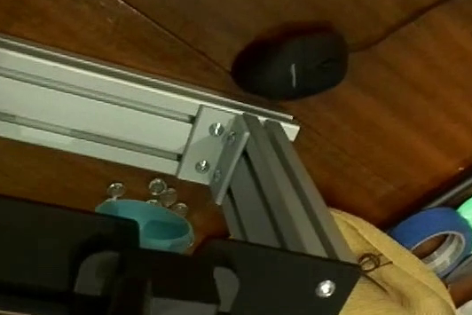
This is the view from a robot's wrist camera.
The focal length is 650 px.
Input: To crop the metal bar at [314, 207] out of the photo while keeping the black mouse, which edge should you trim from: bottom or top?
Output: Bottom.
Input: Which way does the metal bar travel if it's shoved outward, away from the photo's middle, left or right?
Output: Right.
Input: Swinging the camera right or left would put the metal bar farther from the centre of view. Which is it?
Output: Left.
